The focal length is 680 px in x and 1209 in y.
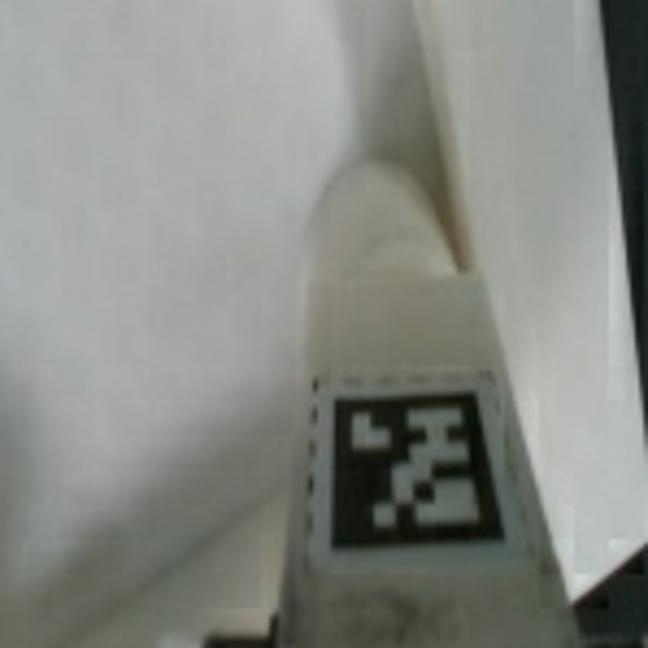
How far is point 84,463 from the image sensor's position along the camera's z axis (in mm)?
159

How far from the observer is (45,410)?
0.511 feet

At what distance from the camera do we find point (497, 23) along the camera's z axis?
0.373 feet

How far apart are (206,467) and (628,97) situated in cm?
10.7

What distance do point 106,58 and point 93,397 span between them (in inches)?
1.69

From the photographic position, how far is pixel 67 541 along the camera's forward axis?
164mm

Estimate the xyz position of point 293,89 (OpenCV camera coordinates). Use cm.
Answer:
(-0.6, -2.7, 14.2)

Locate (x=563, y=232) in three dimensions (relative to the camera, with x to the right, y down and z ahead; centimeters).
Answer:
(4.4, -0.9, 12.4)

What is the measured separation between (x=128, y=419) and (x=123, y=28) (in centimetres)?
4.9

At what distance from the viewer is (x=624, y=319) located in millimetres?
130

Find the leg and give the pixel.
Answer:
[419, 432]

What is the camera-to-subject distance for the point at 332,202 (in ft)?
0.47

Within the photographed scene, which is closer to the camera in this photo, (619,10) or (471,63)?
(471,63)

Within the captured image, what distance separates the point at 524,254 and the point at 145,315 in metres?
0.08

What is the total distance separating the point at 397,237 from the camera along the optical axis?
131mm

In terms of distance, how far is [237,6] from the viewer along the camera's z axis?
137mm

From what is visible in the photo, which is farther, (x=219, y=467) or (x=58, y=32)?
(x=219, y=467)
